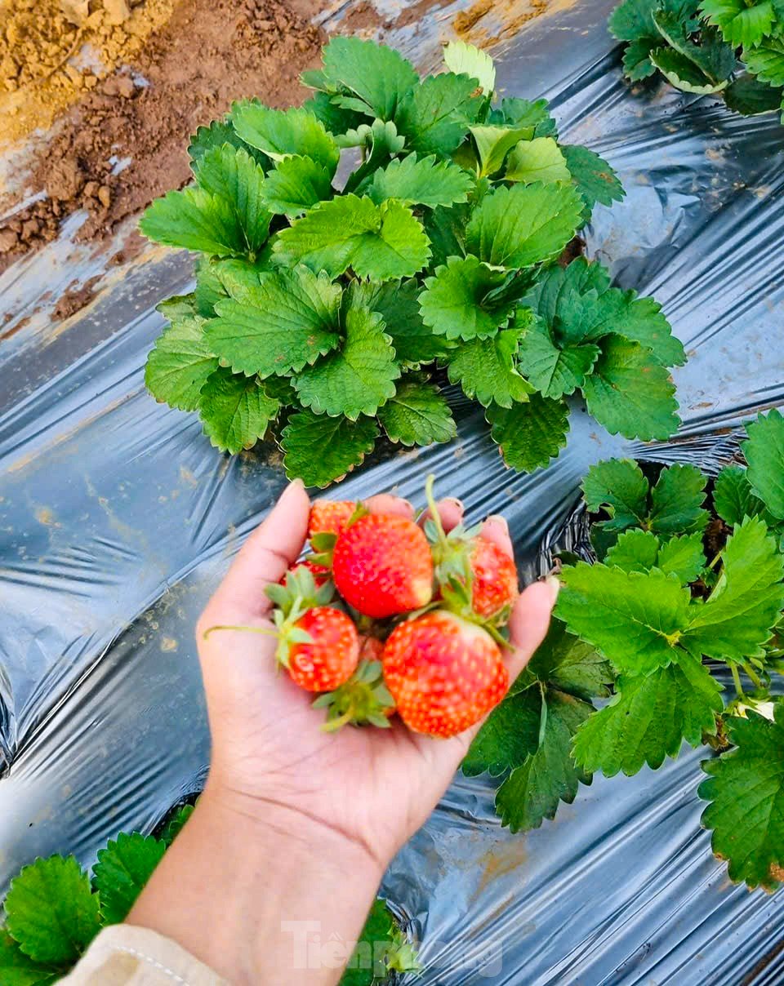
Camera distance of the green serrated leaf at (357, 238)? (in millimetres)

Roughly 558 mm.

How far away does the strawberry plant at (398, 274) sit from the point where this was shot? (in millimetres)

Roughly 534 mm.

Could you estimate how far pixel (554, 28) is from the camera? (in millimetres)

Roughly 749 mm.

Determine the distance from the strawberry plant at (398, 274) to pixel (148, 432). (in millimetres)

Roughly 226 mm.

Which is nearer to us in this shot, pixel (380, 837) or pixel (148, 432)?

Pixel (380, 837).

Please give distance of the green serrated leaf at (357, 238) from pixel (380, 837). (in millimetres)

Roughly 301 mm.

How far is pixel (169, 717) located from pixel (554, 28)? (in millimetres)

Roughly 539 mm.

What's the z-distance of pixel (169, 717) from the camera? (in millimetres)

Roughly 626 mm.

